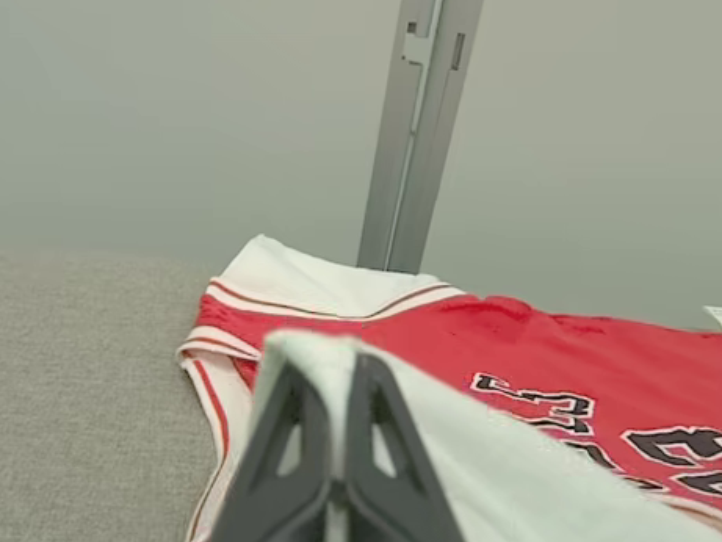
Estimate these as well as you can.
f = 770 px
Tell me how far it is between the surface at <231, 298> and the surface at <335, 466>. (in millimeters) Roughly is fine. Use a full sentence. The estimated distance from the surface at <335, 466> to the surface at <231, 298> is 346 millimeters.
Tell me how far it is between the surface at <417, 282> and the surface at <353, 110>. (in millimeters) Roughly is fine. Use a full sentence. The estimated distance from the surface at <353, 110> to the surface at <417, 282> is 347 millimeters.
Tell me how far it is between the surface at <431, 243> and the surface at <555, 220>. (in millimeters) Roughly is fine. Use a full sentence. The estimated distance from the surface at <555, 220> to the surface at <431, 243> is 136 millimeters.
